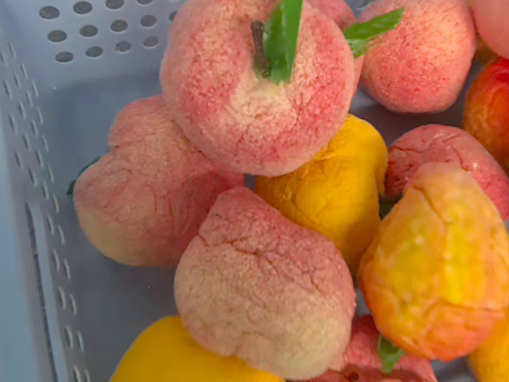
<question>Suppose another picture is butted against this photo's right edge. Is the basket at (60, 10) nearer that shared border than the opposite edge?</question>
<answer>no</answer>
<question>If you stood behind the camera looking the way it points, which hand would be on the side of the basket at (60, 10): right or left?</question>
<answer>left</answer>
